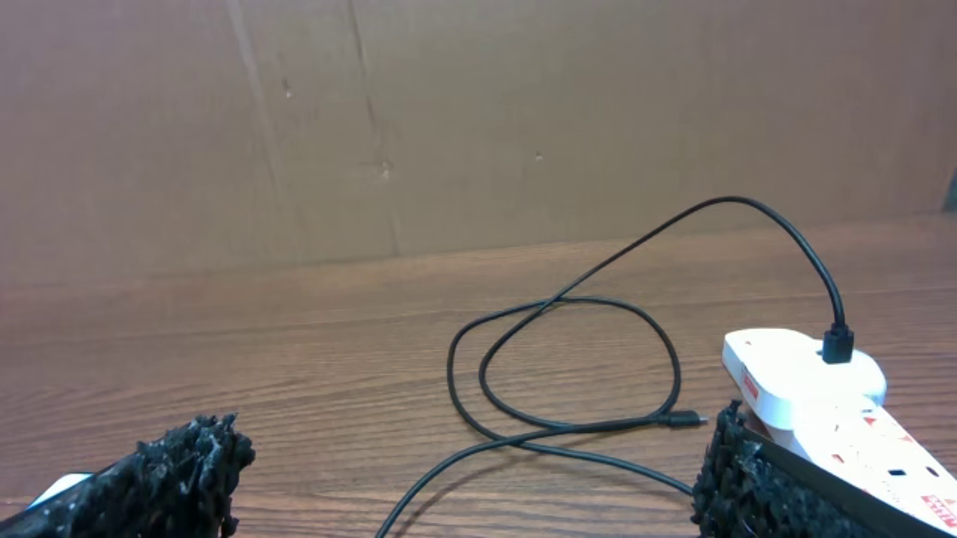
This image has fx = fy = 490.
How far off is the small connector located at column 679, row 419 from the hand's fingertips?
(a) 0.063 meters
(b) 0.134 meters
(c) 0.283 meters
(c) 0.283 meters
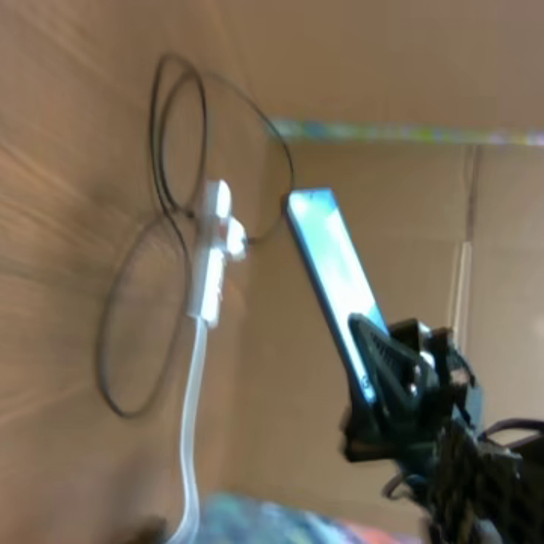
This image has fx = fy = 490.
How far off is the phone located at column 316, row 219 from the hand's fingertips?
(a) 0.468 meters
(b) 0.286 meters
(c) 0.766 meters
(b) 0.286 meters
